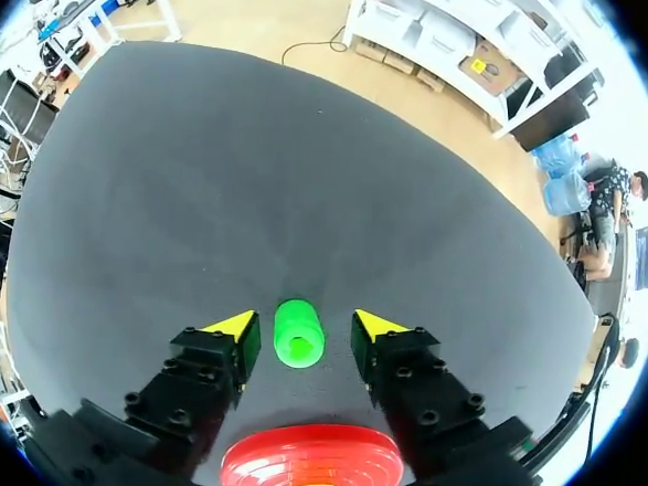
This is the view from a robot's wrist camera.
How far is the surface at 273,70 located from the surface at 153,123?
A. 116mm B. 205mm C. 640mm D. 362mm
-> A
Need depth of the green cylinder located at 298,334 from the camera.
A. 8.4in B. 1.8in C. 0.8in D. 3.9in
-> D
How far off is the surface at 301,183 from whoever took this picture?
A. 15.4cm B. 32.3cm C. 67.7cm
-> A
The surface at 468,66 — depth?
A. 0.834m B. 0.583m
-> A
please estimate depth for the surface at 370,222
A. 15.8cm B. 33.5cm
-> A
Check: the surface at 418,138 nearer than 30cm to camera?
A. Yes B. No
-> A
